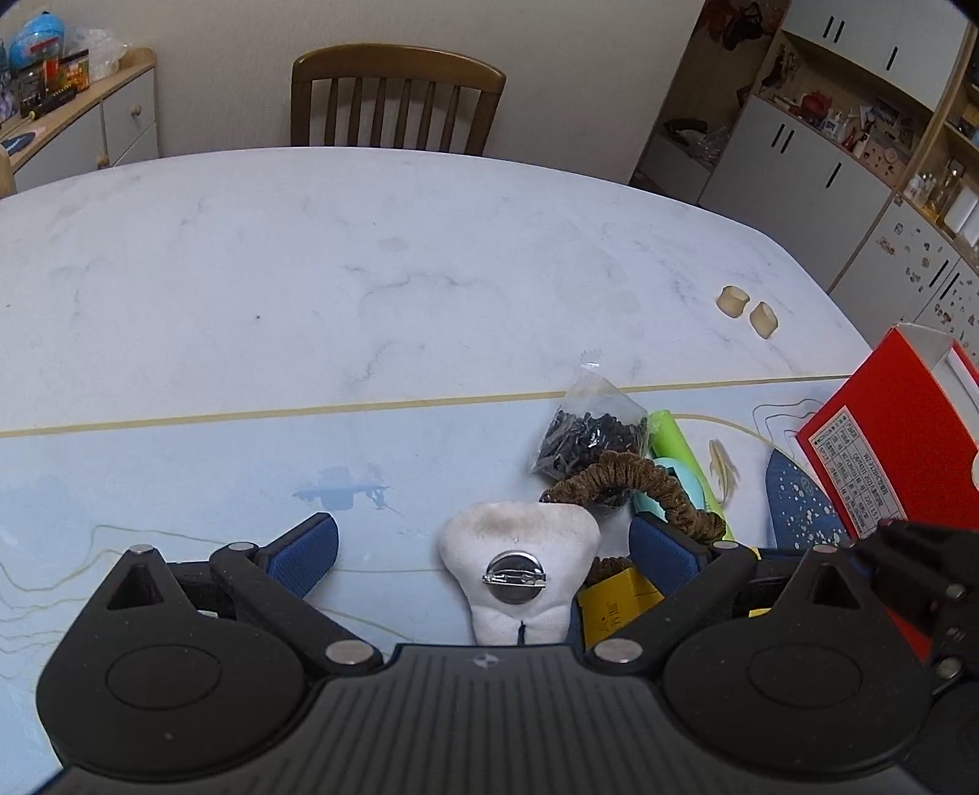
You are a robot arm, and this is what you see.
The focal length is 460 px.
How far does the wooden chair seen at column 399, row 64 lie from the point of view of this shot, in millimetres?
737 millimetres
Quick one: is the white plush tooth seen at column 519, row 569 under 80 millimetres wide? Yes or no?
Yes
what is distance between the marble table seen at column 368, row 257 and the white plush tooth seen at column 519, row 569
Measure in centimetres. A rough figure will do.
21 centimetres
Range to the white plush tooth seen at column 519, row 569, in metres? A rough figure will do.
0.14 metres
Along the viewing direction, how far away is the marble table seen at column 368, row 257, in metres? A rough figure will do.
0.27 metres
